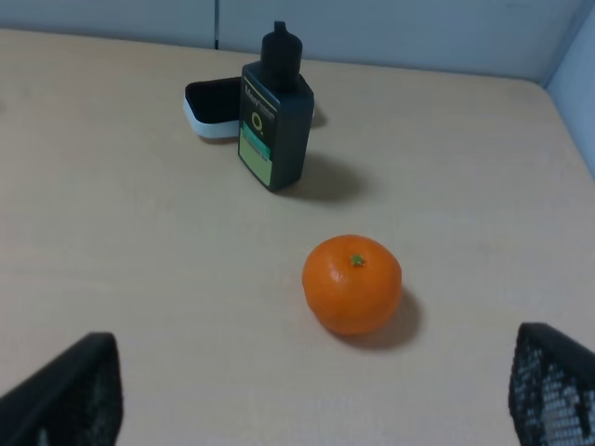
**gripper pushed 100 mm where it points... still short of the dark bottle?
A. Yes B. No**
A. Yes

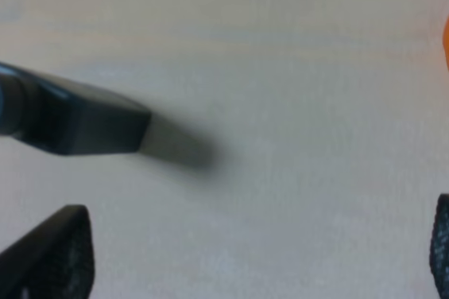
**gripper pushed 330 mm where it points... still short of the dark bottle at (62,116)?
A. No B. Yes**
A. No

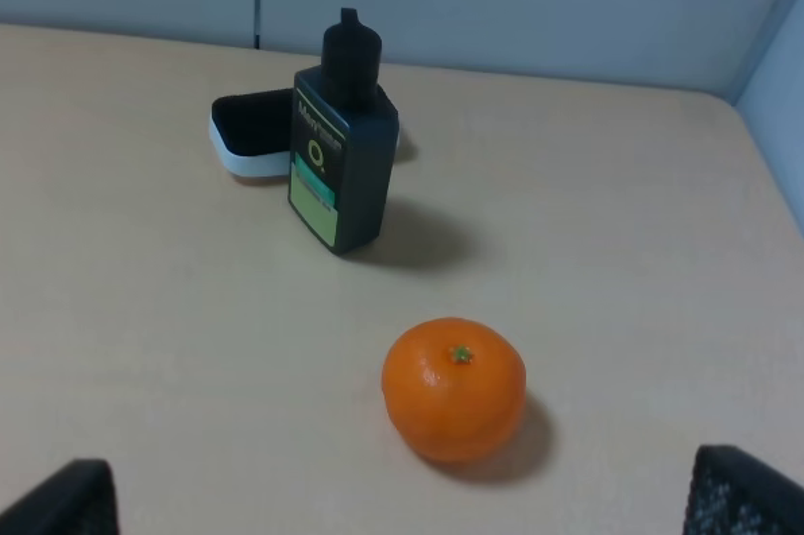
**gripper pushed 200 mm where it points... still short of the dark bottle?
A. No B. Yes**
B. Yes

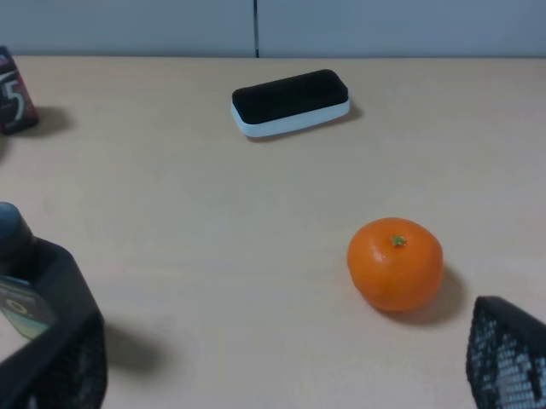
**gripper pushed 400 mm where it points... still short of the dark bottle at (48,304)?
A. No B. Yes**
A. No

